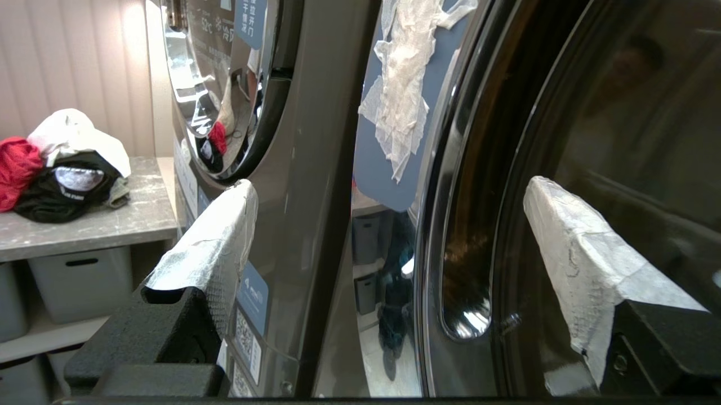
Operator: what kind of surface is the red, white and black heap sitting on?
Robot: It's sitting on a grey, stone-look countertop.
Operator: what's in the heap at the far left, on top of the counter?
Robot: a pile of clothes
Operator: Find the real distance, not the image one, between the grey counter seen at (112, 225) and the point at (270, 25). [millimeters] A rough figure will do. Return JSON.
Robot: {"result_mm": 986}
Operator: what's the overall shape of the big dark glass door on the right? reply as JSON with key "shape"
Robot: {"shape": "round"}
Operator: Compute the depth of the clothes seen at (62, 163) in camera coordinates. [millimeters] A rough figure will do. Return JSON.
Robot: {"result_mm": 1003}
